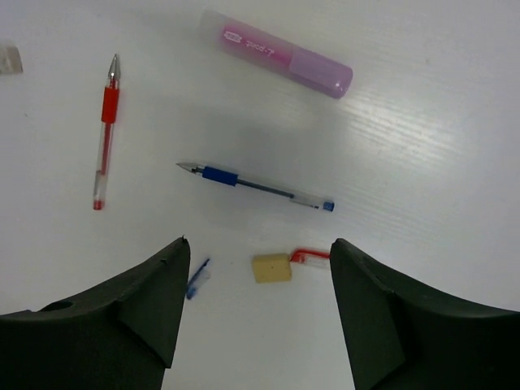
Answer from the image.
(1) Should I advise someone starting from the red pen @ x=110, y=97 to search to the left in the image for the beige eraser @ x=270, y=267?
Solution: no
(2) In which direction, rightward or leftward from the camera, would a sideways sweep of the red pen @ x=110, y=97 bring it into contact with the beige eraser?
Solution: rightward
